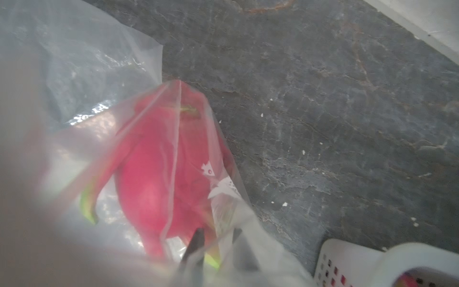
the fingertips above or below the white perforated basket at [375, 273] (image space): Above.
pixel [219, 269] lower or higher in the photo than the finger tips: Lower.
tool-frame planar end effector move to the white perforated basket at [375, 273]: Right by 0.102 m, down by 0.031 m.
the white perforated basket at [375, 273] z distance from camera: 0.106 m.
